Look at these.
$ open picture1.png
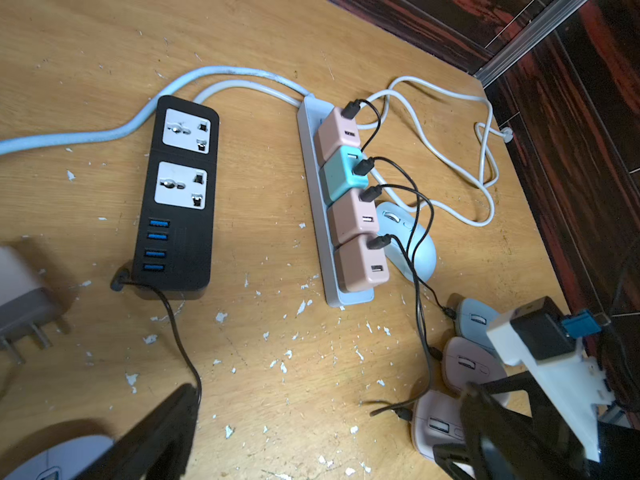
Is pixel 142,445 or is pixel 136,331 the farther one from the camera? I think pixel 136,331.
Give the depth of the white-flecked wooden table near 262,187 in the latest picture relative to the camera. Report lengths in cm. Its depth is about 28.0 centimeters.
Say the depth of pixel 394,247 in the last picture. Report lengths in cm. 31.2 centimeters.
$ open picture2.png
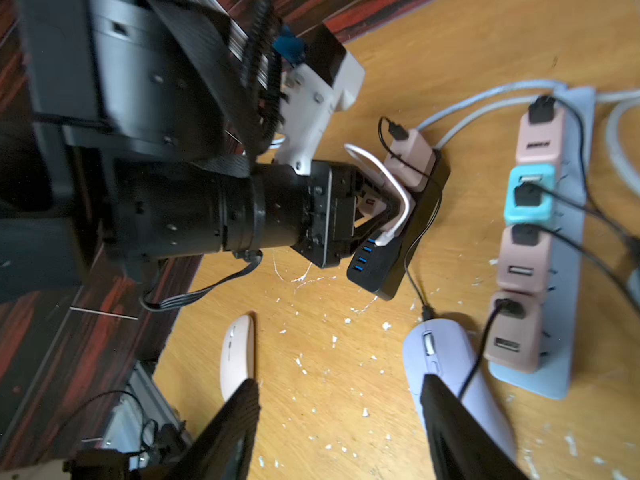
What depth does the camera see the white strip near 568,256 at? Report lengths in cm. Roughly 18.2 centimeters from the viewpoint.
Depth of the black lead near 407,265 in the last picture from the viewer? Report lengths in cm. I'd say 28.4 centimeters.
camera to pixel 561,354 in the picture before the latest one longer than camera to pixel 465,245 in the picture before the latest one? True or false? False
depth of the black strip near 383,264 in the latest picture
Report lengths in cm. 27.0 centimeters from the camera.
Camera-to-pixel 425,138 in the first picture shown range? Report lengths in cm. Pixel 425,138 in the first picture shown sits about 44.5 centimeters away.
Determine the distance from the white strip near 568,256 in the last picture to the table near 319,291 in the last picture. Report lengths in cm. 25.1 centimeters or so.
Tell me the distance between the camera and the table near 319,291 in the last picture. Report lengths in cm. Roughly 35.3 centimeters.
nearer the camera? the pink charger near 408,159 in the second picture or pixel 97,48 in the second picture Pixel 97,48 in the second picture is nearer.
